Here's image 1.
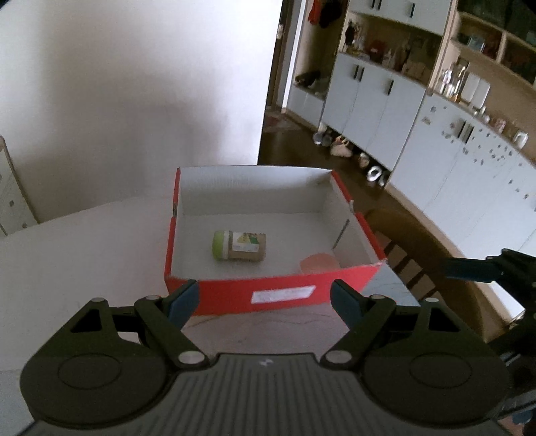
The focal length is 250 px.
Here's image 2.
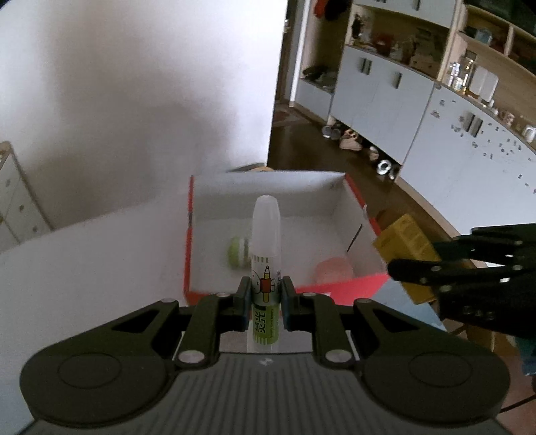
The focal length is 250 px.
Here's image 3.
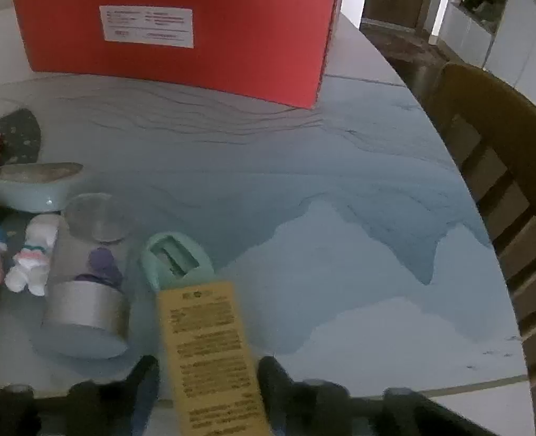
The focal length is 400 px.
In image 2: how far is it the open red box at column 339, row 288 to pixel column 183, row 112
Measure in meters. 0.98 m
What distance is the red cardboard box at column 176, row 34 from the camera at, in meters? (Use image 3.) 0.27 m
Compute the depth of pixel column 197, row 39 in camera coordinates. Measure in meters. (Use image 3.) 0.27 m
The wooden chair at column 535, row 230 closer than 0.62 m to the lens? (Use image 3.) yes
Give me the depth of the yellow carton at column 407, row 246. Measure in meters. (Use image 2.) 0.16 m
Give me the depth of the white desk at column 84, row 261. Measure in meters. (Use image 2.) 0.36 m
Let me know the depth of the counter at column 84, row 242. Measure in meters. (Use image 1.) 0.37 m
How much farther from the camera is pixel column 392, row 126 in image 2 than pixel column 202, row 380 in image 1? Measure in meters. 1.69 m
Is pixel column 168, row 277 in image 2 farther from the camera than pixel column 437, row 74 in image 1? no
